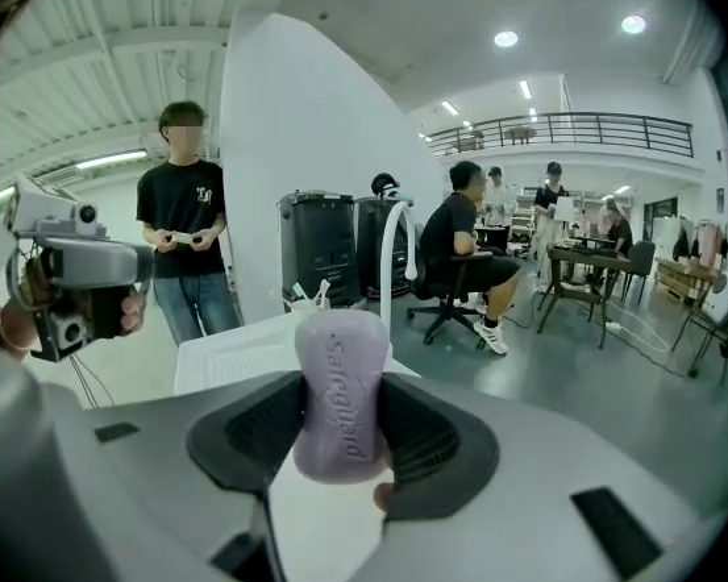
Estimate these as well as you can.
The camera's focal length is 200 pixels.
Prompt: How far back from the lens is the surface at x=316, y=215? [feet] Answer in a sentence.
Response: I'd say 4.3 ft.

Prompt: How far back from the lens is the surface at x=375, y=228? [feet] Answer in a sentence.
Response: I'd say 6.2 ft.

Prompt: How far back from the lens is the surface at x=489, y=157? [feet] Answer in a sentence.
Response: I'd say 13.4 ft.

